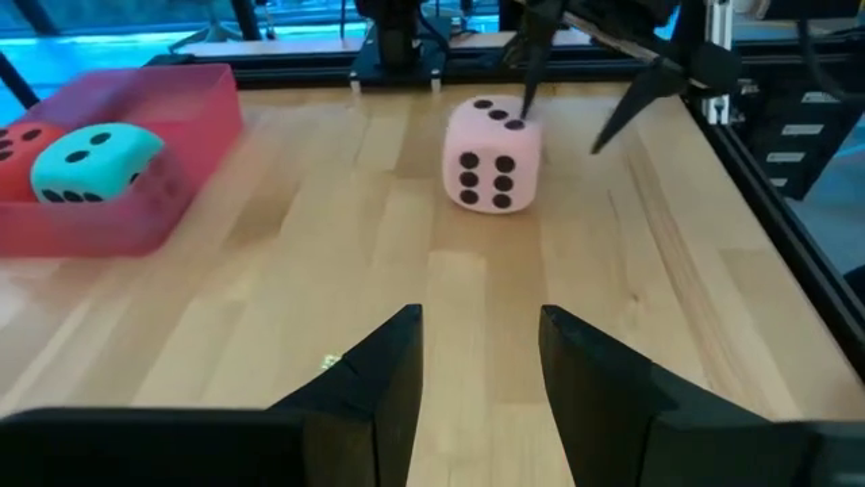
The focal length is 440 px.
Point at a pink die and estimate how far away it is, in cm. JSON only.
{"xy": [493, 154], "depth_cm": 33.7}
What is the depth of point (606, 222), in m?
0.38
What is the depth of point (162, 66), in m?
0.50
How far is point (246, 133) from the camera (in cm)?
50.1
